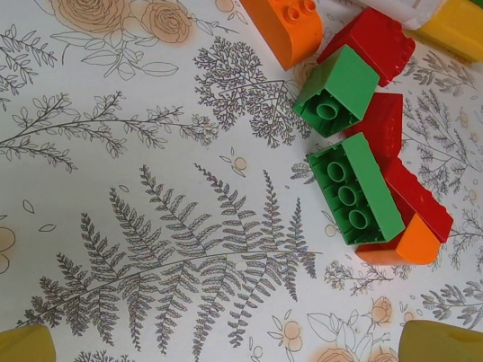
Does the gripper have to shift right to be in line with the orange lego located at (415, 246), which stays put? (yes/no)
yes
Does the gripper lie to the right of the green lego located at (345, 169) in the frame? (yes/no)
no
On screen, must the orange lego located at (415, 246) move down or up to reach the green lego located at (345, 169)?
up
